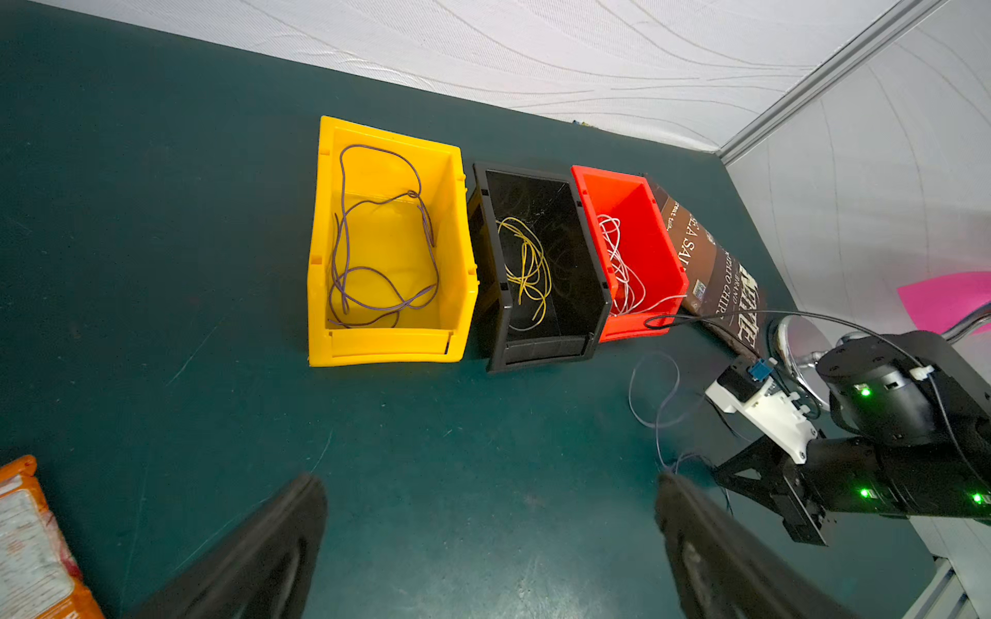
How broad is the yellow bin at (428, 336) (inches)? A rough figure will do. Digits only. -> 5
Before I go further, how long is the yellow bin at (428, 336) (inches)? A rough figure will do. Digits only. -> 7
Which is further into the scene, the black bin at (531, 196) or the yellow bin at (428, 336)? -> black bin
